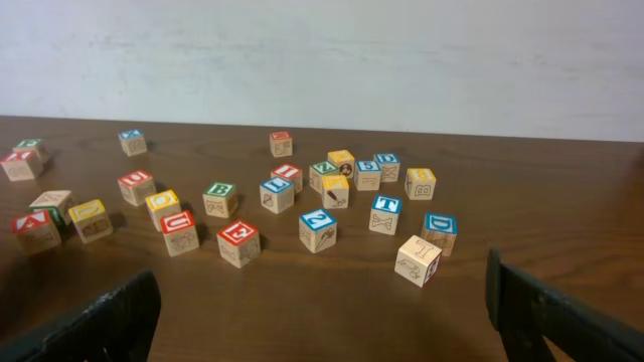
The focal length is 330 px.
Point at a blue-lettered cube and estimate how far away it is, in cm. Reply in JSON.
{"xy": [318, 224], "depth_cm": 33.1}
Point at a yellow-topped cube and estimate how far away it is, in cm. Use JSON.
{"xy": [334, 182], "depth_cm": 39.9}
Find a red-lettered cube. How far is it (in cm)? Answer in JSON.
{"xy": [237, 236], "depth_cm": 31.4}
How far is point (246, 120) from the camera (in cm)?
62.4
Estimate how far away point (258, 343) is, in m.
0.255
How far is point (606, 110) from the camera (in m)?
0.575
